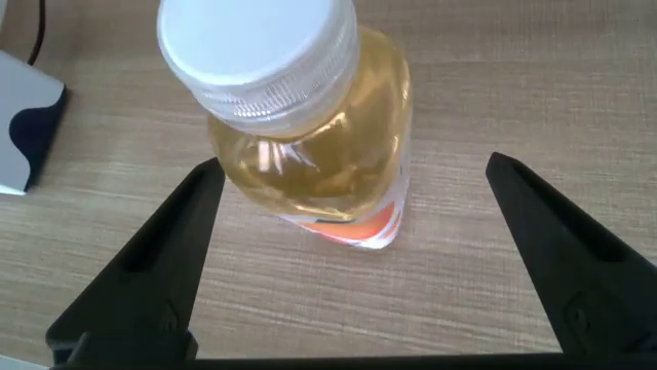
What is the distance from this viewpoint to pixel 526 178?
0.322 ft

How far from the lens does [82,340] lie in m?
0.059

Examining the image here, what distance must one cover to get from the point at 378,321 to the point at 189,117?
0.725ft

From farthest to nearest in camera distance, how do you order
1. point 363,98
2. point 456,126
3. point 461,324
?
point 456,126
point 461,324
point 363,98

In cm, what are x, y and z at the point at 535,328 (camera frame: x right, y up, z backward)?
(11.7, -8.2, -18.8)

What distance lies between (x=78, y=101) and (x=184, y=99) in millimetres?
119

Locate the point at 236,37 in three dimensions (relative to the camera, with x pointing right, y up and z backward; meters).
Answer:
(-0.017, 0.026, -0.060)

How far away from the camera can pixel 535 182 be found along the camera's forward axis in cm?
9.6

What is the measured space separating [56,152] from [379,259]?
1.006 feet

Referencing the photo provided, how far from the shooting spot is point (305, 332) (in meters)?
0.212

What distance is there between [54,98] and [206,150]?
0.525ft

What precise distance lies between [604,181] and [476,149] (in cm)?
7.5

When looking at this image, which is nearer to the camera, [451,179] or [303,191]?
[303,191]

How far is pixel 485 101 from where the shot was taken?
236 millimetres

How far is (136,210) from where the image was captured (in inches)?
10.52

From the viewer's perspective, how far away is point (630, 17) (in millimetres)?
233

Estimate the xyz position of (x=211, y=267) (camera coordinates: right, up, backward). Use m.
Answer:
(-0.083, -0.060, -0.238)

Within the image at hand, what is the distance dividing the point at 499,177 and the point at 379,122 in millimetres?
50

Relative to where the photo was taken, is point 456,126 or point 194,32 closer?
point 194,32

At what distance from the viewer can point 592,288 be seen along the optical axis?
7.2 cm

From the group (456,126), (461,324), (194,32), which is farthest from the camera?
(456,126)

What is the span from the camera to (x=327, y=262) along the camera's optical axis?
22.3 centimetres

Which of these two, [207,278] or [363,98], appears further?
[207,278]
